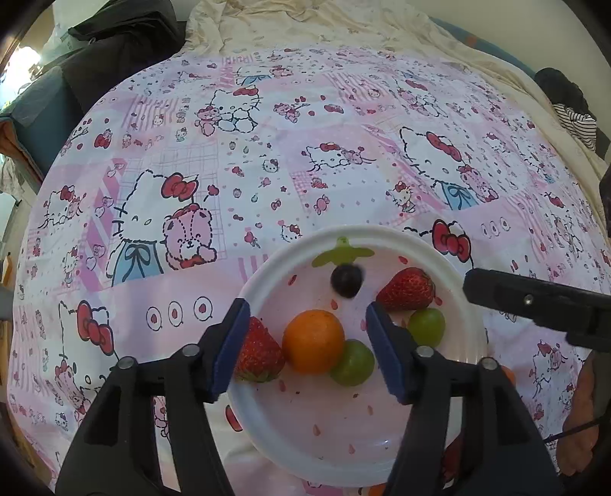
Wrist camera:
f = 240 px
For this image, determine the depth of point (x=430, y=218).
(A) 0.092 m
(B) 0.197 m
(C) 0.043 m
B
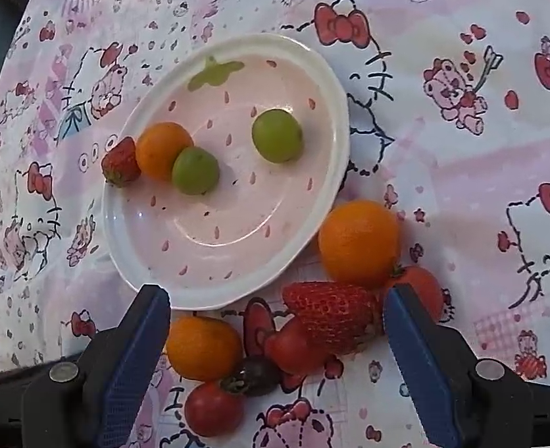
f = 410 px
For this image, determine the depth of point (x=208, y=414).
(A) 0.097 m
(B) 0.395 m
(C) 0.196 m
C
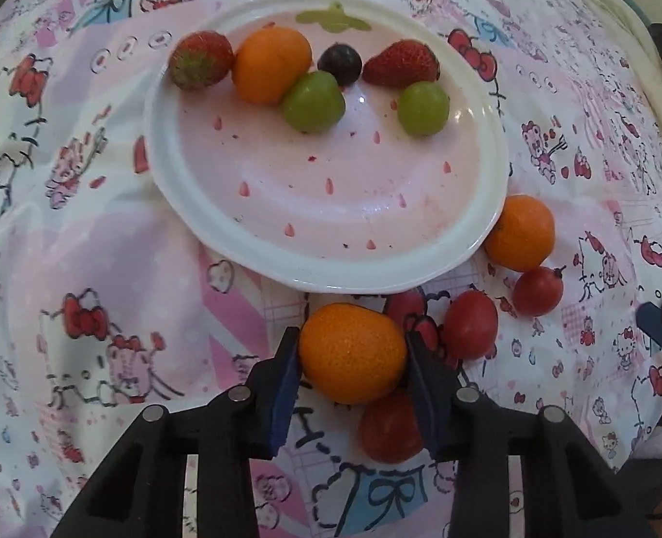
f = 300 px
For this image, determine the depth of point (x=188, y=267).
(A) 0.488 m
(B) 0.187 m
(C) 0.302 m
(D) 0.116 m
D
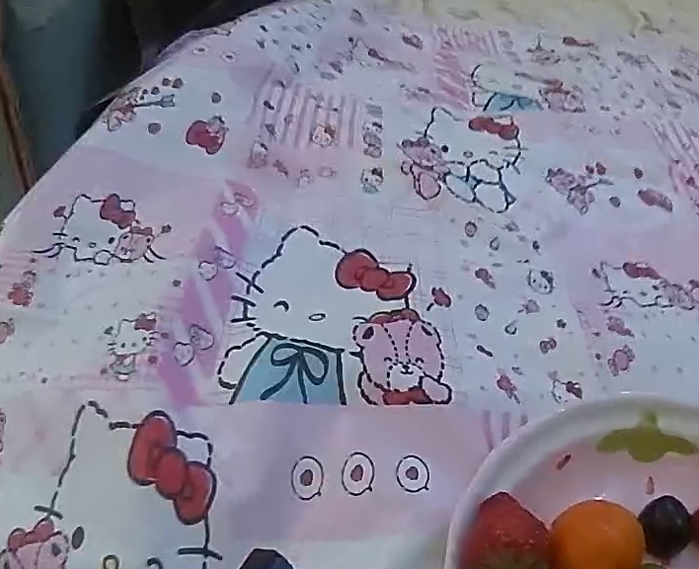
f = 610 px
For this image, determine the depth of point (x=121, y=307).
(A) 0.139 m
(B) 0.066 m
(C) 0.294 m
C
